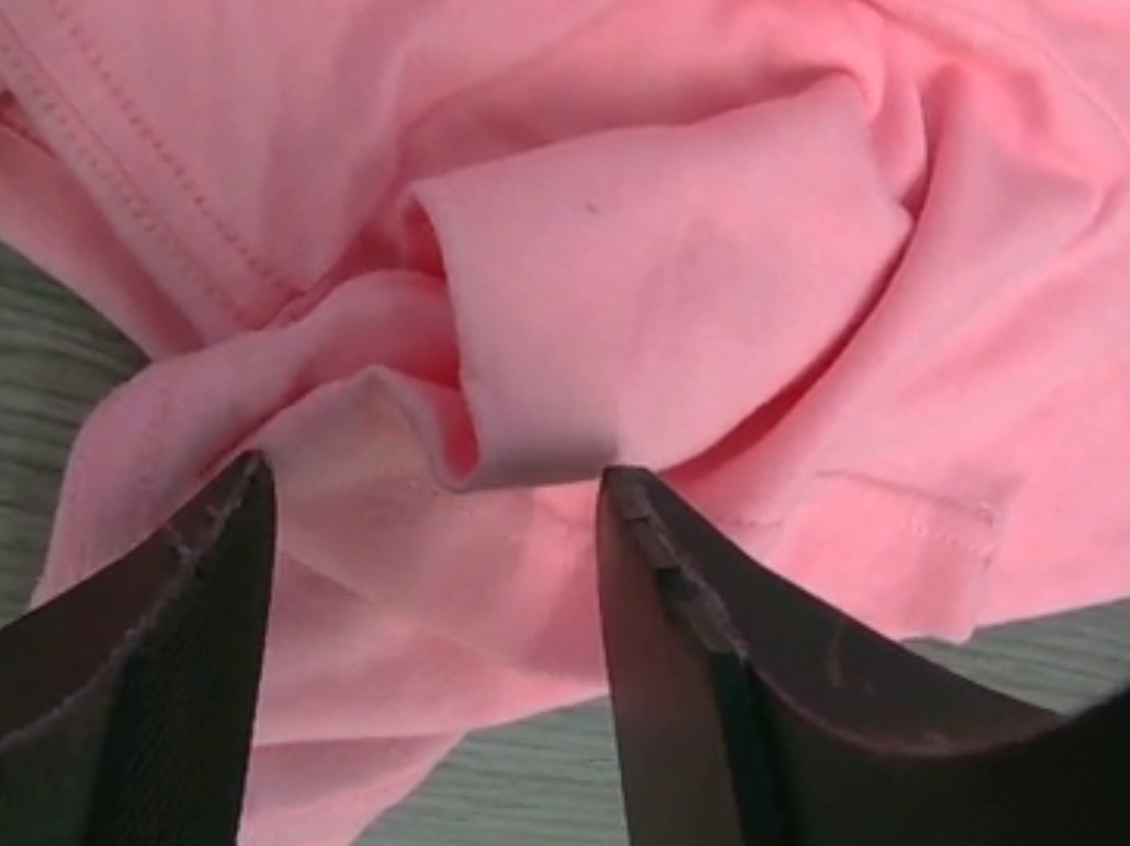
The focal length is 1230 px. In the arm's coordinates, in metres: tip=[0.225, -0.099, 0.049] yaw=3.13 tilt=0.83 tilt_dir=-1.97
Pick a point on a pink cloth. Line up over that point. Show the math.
Pink cloth: pixel (866, 88)
Spot straight below the gripper: (443, 488)
Gap right in the image ≈ 0.078 m
Gap up in the image ≈ 0.051 m
Image right, in the arm's axes = (cos(yaw), sin(yaw)) = (cos(3.13), sin(3.13)) = (-1.000, 0.012)
Image up, in the arm's axes = (-sin(yaw), cos(yaw)) = (-0.012, -1.000)
Move = gap right × image right + gap up × image up = 0.078 × (-1.000, 0.012) + 0.051 × (-0.012, -1.000) = (-0.079, -0.050) m
New position = tip + move = (0.225, -0.099) + (-0.079, -0.050) = (0.146, -0.149) m
Length of the move = √((-0.079)² + (-0.050)²) = 0.093 m
Already lined up (within 0.02 m)? 0.093 ≥ 0.02, so no
